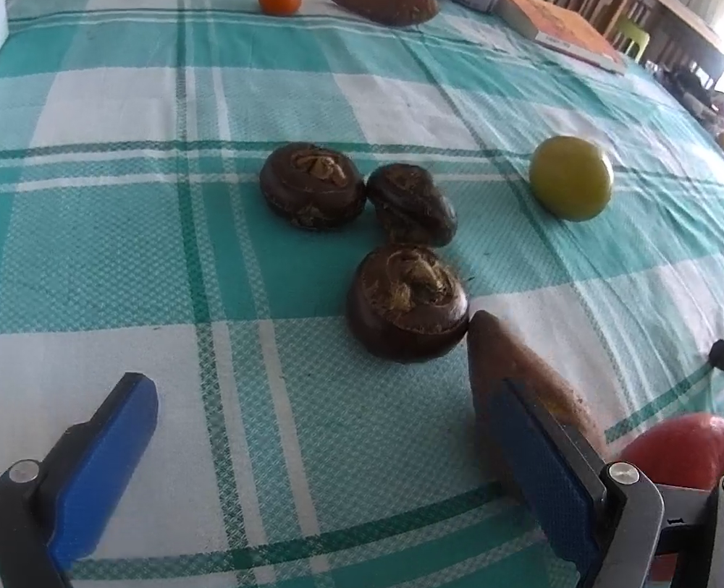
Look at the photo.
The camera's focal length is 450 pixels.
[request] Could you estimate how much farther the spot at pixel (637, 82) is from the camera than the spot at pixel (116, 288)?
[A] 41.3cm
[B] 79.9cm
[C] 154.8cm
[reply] [A]
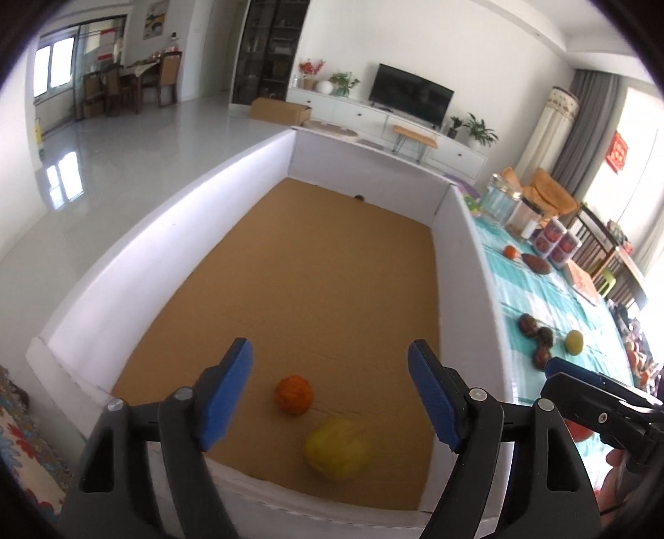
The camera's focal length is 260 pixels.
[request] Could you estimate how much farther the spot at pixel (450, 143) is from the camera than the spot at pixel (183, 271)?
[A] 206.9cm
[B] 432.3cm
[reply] [A]
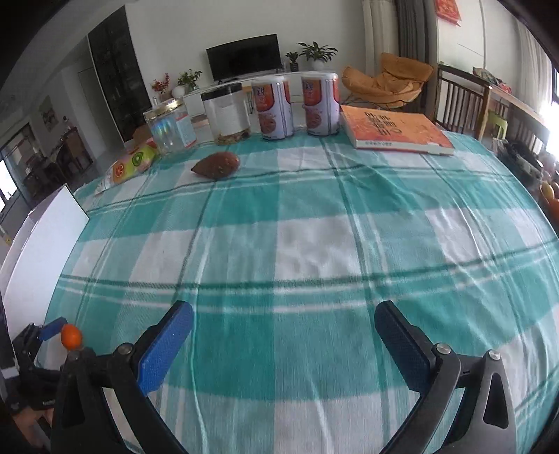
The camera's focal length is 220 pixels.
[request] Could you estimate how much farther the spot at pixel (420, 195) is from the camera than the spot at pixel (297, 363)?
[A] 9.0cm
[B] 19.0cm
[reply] [A]
